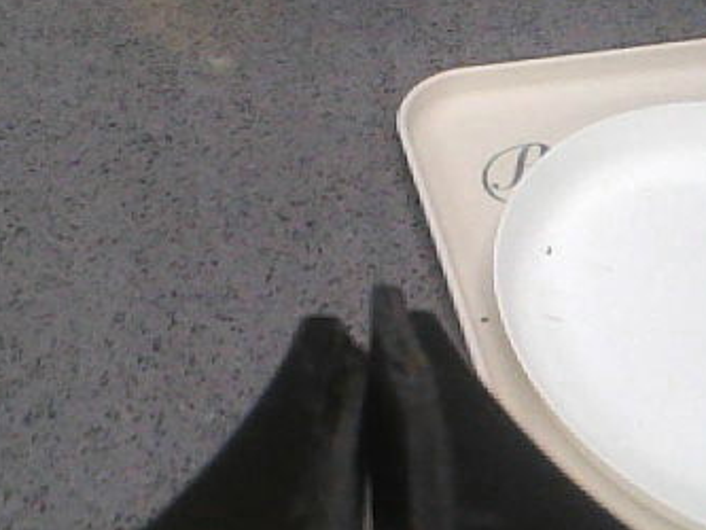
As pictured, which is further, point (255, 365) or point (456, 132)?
point (456, 132)

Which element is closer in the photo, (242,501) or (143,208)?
(242,501)

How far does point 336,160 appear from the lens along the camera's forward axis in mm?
402

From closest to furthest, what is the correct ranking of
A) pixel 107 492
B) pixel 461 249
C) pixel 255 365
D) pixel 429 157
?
pixel 107 492
pixel 255 365
pixel 461 249
pixel 429 157

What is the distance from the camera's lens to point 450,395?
9.8cm

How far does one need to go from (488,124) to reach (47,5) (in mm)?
213

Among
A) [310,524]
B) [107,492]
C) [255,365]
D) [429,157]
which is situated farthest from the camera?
[429,157]

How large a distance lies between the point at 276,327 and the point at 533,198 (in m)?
0.101

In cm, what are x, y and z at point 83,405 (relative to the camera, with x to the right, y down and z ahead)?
(-8.3, 4.3, 33.1)

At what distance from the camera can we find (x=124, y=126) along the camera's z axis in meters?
0.417

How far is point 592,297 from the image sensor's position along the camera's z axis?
35.2 cm

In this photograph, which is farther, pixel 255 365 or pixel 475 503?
pixel 255 365

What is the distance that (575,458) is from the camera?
0.315 meters

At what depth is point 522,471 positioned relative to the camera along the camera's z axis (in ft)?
0.275

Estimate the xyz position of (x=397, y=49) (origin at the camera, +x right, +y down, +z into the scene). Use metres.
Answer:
(0.020, -0.094, 0.448)

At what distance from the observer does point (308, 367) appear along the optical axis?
0.344 feet

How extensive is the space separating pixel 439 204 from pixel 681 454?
12.2 cm

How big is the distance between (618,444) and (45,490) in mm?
168

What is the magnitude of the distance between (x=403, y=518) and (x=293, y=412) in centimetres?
1.3

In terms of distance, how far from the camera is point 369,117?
16.48 inches

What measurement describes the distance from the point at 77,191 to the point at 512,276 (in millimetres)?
165

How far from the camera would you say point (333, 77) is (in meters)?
0.436

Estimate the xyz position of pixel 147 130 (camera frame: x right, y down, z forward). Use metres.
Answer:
(-0.083, -0.054, 0.415)
